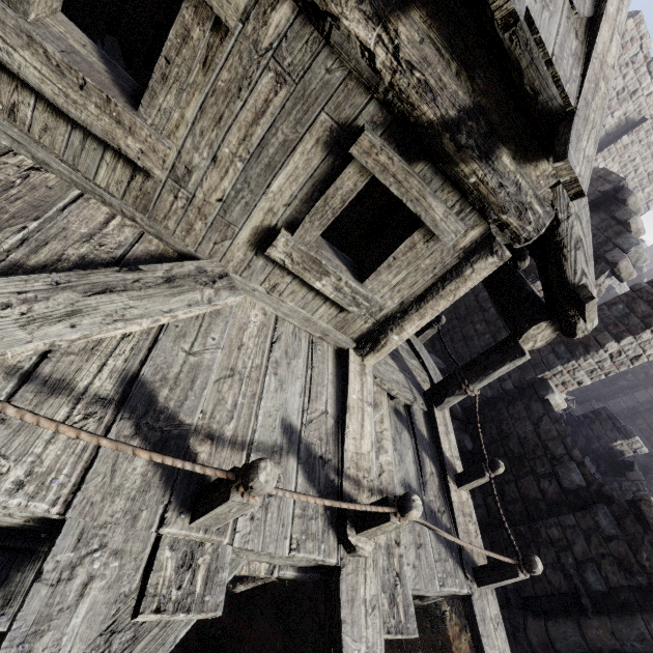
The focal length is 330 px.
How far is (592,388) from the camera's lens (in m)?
21.4

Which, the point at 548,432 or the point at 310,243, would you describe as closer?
the point at 310,243

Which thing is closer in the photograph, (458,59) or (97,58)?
(458,59)

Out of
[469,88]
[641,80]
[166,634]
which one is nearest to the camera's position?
[166,634]

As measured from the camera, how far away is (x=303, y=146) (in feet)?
8.92

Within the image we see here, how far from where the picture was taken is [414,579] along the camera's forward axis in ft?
11.4

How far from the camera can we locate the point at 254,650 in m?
4.04

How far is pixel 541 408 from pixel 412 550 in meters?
7.30

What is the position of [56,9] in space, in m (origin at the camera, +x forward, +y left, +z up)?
(2.35, 1.91, 2.24)

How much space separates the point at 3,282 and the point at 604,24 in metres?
4.67

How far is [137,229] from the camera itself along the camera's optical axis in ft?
10.0

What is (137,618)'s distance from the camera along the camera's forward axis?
1.77 m

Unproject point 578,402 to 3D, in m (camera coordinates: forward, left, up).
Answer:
(21.29, -16.25, -4.91)

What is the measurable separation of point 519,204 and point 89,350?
365cm

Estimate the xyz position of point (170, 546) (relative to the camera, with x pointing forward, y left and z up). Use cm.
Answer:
(203, 95, -135)

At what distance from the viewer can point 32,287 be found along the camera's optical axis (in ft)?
6.92

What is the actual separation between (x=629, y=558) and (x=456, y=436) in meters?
4.18

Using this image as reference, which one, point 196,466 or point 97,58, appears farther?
point 97,58

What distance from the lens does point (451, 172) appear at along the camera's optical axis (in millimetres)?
2846

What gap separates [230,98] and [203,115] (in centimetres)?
25

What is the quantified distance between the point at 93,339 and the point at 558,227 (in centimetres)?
417

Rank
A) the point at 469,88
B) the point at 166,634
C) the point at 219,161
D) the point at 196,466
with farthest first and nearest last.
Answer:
the point at 219,161, the point at 469,88, the point at 166,634, the point at 196,466

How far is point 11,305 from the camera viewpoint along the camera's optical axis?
199 cm
